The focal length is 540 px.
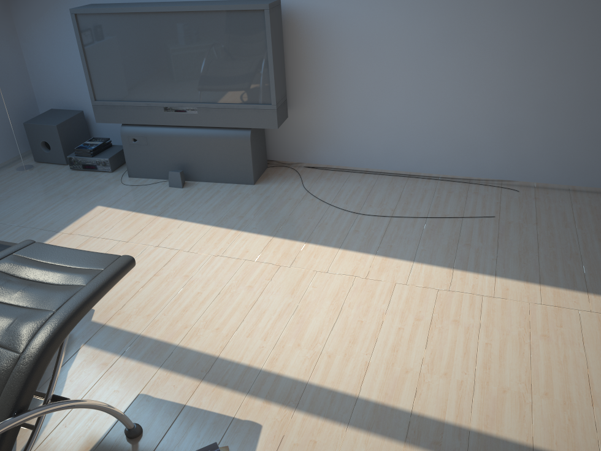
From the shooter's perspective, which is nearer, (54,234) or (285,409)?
(285,409)

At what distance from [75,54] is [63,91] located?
0.45 meters

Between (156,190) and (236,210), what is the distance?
871 mm

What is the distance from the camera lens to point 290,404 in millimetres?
2498

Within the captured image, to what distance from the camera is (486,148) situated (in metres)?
4.33

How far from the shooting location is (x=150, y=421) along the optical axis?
8.04 ft

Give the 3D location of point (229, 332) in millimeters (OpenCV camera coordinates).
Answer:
(-385, 584, 2962)

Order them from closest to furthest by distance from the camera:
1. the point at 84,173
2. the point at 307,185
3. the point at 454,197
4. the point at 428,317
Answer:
the point at 428,317
the point at 454,197
the point at 307,185
the point at 84,173

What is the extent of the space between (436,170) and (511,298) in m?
1.70

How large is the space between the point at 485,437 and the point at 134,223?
9.54 feet

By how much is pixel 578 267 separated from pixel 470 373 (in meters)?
1.24

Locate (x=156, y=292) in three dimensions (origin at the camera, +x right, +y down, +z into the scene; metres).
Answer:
(-0.88, 0.41, 3.33)

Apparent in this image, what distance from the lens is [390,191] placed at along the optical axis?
4423 mm

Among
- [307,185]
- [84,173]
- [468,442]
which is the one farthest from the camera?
[84,173]

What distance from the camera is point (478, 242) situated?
12.0 feet

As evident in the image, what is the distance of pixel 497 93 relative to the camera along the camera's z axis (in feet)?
13.5

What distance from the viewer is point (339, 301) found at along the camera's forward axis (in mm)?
3158

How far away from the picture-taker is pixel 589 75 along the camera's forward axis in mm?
3852

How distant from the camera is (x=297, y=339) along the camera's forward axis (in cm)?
289

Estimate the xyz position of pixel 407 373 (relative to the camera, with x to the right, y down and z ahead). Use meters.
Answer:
(0.52, 0.72, 2.63)

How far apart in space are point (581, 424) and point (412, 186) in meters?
2.48

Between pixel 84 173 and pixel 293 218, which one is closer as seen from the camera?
pixel 293 218

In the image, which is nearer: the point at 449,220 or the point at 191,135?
the point at 449,220
